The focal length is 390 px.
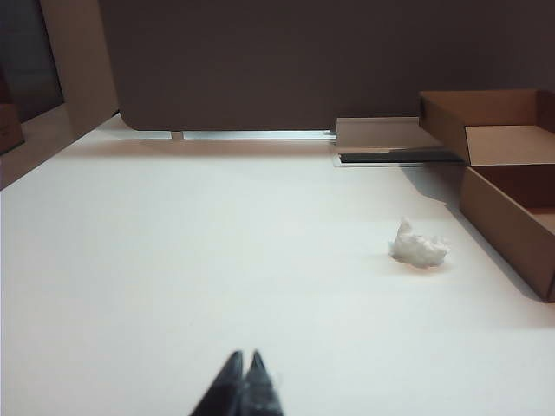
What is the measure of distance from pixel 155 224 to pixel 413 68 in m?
0.528

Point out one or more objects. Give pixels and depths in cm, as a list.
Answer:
- paper box (507,221): 40.7 cm

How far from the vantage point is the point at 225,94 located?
747 millimetres

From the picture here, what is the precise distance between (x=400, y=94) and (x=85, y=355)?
65.6cm

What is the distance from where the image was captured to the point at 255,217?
1.655 feet

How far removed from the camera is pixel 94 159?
701 mm

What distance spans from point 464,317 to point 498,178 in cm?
23.6

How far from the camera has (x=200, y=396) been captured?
273 millimetres

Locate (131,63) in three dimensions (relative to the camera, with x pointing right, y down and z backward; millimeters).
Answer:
(-280, -266, -724)

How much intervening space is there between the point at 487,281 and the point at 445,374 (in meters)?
0.136

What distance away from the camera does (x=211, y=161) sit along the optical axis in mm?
683

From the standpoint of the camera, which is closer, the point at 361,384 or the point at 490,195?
the point at 361,384

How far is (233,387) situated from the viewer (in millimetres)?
89

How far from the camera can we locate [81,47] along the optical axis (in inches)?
61.00

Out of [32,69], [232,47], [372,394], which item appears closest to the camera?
[372,394]

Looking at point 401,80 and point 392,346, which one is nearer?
point 392,346

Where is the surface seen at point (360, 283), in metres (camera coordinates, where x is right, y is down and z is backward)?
(0.073, 0.073, -0.381)

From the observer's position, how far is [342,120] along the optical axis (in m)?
0.736
